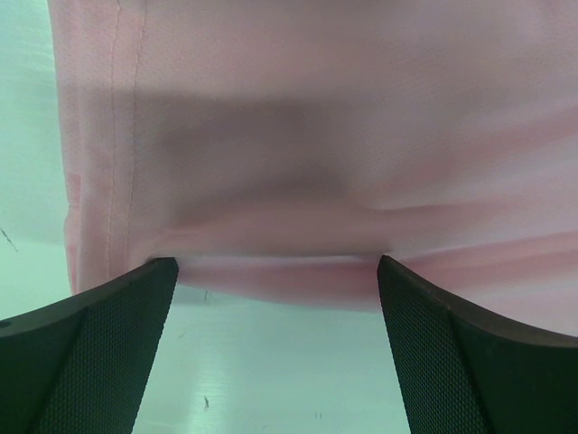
Q: Which is farther out, the spot at pixel 244,364 or the spot at pixel 229,114?
A: spot at pixel 244,364
Q: Using depth, how far is the spot at pixel 144,58 from the spot at pixel 244,364 in cm?
A: 16.2
Q: If you measured straight from the spot at pixel 428,327 to the spot at pixel 25,86 with a ruler, what would you get in cm?
A: 13.8
Q: How far off is the spot at pixel 229,114 from the spot at pixel 552,122 in cm?
A: 11.0
Q: Estimate depth: the spot at pixel 42,141. I need it in cm.
A: 11.8
Q: Guess how far the spot at pixel 144,58 is from the lens. I need it in cm.
A: 10.5
Q: Report the depth value at the spot at pixel 428,327. I need it in cm.
A: 9.3
